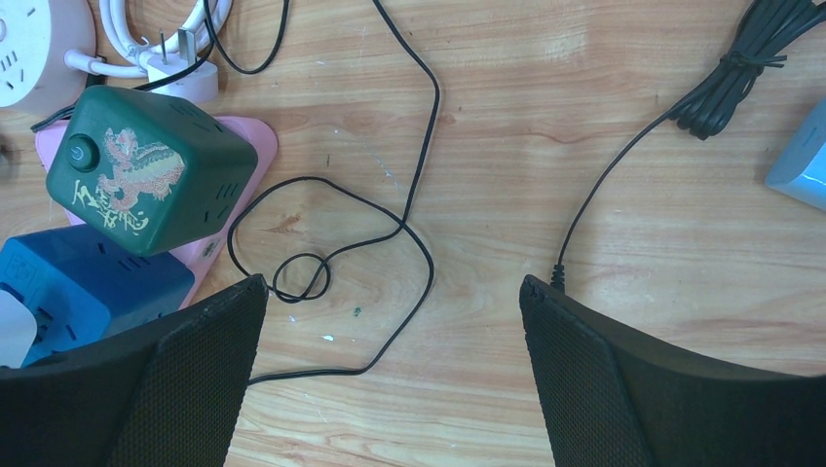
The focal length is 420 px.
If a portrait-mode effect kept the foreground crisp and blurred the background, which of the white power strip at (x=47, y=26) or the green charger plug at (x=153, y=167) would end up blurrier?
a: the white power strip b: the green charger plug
a
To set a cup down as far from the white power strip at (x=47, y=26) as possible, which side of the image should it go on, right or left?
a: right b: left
a
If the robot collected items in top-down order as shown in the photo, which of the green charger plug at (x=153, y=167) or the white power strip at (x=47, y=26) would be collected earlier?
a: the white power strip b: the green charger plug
a
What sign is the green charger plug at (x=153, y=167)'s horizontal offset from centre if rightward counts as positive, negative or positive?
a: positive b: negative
b
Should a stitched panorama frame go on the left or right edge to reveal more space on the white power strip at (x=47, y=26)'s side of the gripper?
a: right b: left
b
